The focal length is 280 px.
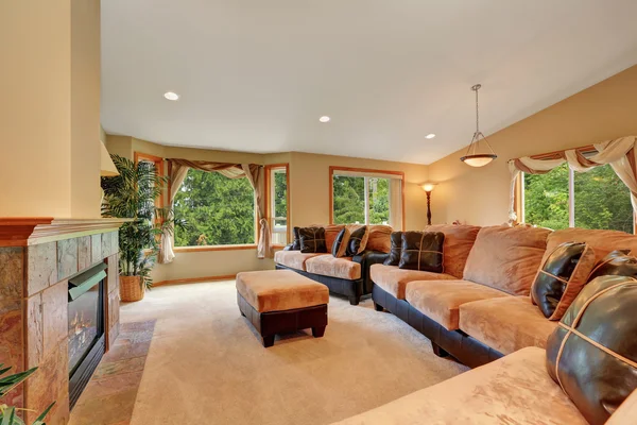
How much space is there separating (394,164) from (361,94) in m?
2.78

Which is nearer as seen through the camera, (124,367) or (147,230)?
(124,367)

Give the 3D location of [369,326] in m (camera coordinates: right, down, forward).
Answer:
(0.51, 1.12, 2.79)

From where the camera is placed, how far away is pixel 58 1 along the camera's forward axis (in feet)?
5.20

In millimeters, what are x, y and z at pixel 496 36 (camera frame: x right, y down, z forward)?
(1799, -1778, 2869)

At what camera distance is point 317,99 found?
12.3 feet

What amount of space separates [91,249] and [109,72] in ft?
6.49

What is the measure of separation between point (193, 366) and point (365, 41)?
126 inches

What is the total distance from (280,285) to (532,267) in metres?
1.99

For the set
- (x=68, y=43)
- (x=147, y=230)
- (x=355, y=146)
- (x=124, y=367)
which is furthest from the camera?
(x=355, y=146)

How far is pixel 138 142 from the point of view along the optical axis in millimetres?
4363

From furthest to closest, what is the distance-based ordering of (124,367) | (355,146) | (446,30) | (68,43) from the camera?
1. (355,146)
2. (446,30)
3. (124,367)
4. (68,43)

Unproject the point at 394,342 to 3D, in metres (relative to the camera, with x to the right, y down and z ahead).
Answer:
(0.65, 1.11, 2.42)

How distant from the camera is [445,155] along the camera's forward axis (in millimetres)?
6066

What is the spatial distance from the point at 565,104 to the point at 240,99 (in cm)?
470

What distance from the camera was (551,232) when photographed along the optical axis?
2.19m

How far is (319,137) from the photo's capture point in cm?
482

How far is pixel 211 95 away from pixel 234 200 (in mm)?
2294

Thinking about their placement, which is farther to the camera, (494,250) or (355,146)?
(355,146)

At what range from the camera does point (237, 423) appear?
59.3 inches

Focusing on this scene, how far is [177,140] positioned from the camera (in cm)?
459

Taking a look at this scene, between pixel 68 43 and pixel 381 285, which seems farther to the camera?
pixel 381 285

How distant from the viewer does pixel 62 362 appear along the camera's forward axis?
57.4 inches
